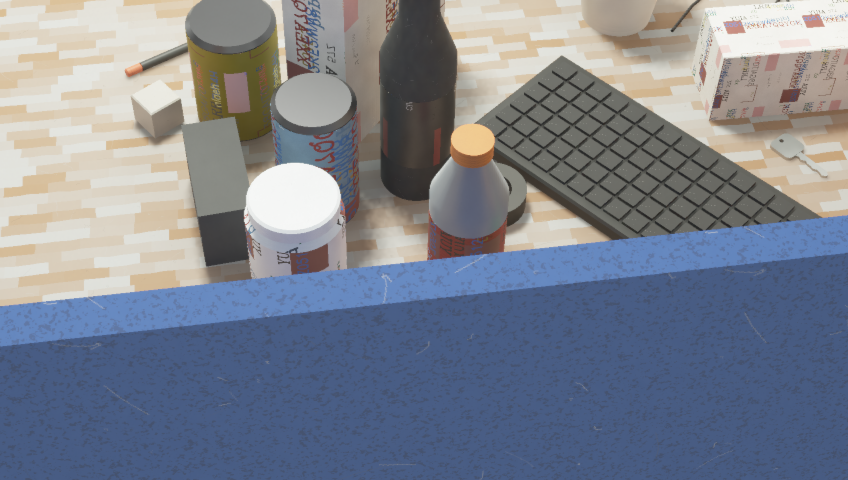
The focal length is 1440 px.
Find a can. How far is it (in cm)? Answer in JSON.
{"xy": [234, 62], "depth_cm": 115.7}
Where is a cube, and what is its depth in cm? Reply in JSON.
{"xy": [157, 108], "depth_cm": 121.4}
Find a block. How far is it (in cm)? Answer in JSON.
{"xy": [218, 188], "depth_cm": 111.7}
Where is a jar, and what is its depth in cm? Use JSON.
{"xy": [294, 222], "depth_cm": 102.3}
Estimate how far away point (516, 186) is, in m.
1.181
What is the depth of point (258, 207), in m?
1.031
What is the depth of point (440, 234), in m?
1.040
